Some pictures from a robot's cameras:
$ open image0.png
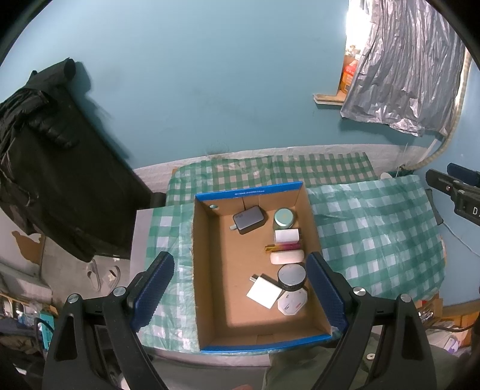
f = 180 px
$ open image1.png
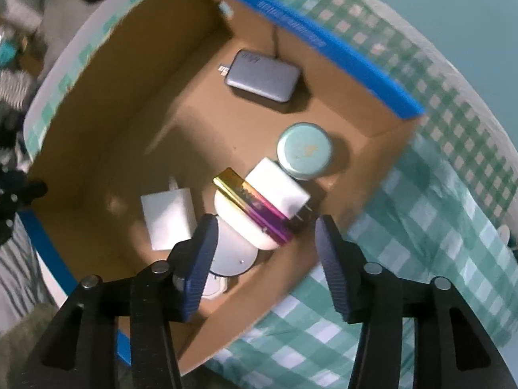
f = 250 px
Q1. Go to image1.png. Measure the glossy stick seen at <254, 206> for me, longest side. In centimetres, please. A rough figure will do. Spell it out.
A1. Eight centimetres

